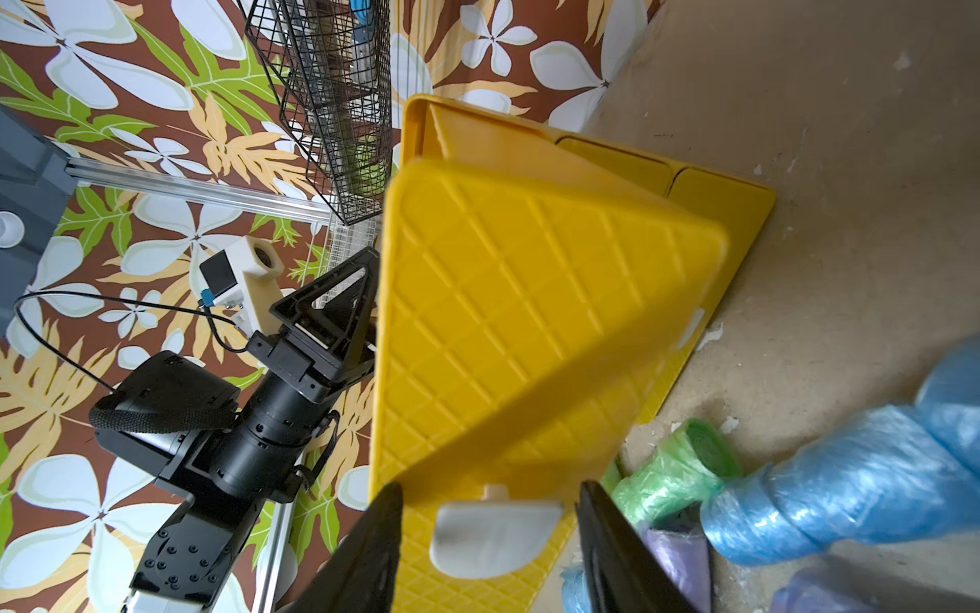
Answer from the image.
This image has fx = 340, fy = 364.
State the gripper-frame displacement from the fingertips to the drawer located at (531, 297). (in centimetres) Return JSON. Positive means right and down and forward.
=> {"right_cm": 0.8, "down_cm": -5.8, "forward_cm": 0.1}
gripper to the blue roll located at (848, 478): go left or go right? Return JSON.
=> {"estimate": "right"}
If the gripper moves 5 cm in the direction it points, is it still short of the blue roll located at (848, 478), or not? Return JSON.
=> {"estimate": false}
